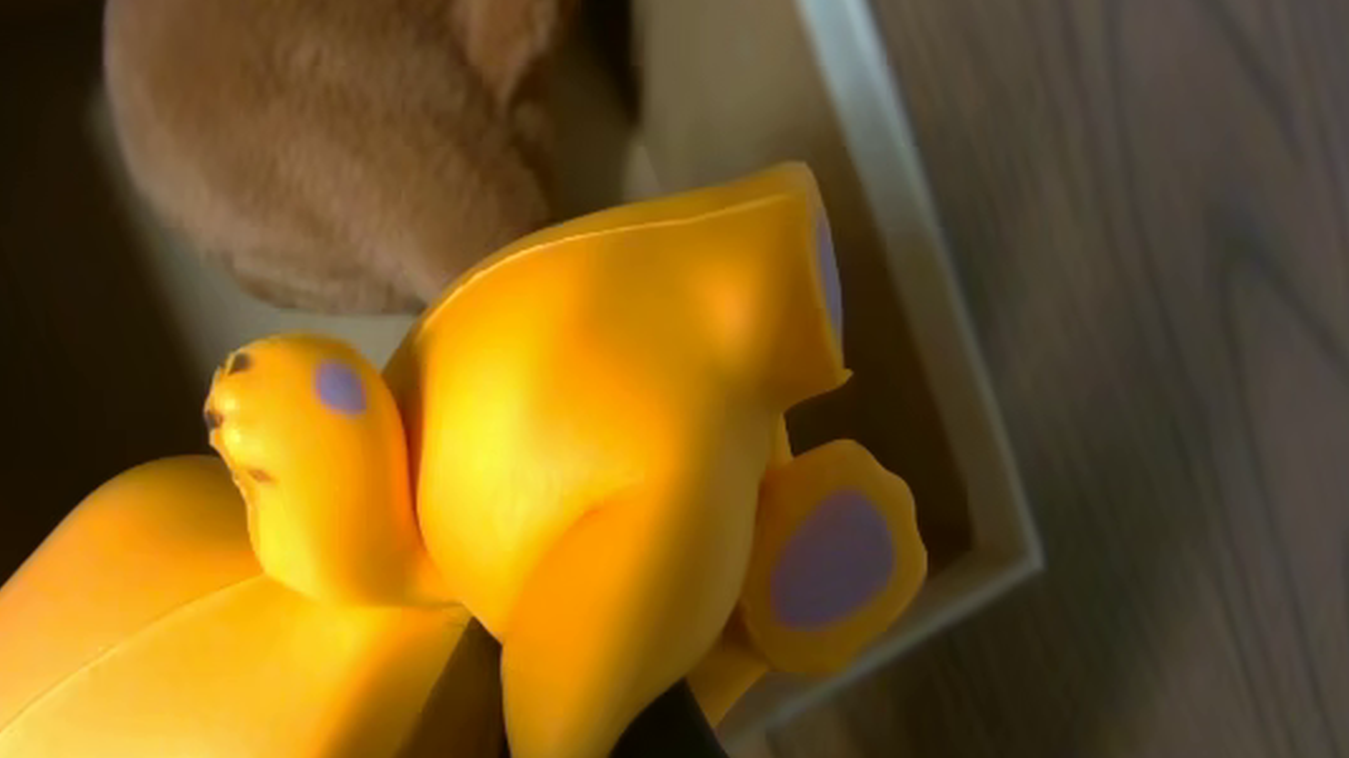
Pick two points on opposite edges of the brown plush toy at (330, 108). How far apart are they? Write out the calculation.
True size ≈ 7.5 cm
Edge pixels: (112, 108), (539, 108)
Size in pixels = 539 - 112 = 427 px
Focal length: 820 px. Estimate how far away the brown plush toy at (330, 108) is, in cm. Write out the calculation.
Distance from the camera = focal length × true size / size in pixels = 820 × 7.5 / 427 = 14.4 cm
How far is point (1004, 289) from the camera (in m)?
0.263
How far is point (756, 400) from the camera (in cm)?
8.2
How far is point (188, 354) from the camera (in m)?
0.205
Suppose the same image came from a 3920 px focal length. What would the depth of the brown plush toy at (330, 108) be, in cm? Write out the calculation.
Distance from the camera = focal length × true size / size in pixels = 3920 × 7.5 / 427 = 68.9 cm
